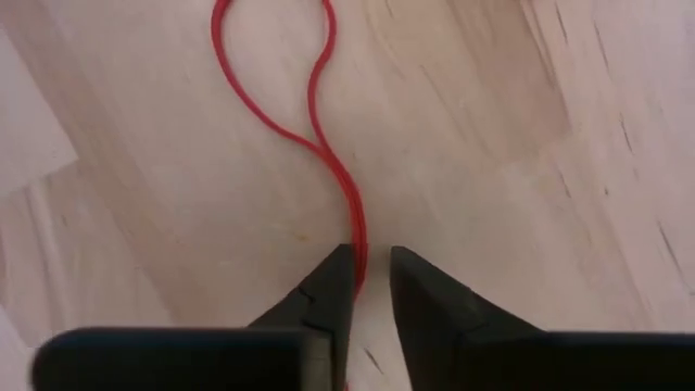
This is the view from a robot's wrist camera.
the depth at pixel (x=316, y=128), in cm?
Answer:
9.9
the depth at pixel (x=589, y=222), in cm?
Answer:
10.4
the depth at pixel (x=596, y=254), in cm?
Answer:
10.5
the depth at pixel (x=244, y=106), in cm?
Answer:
9.9
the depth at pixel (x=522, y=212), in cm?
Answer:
10.3
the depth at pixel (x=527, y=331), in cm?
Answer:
5.8
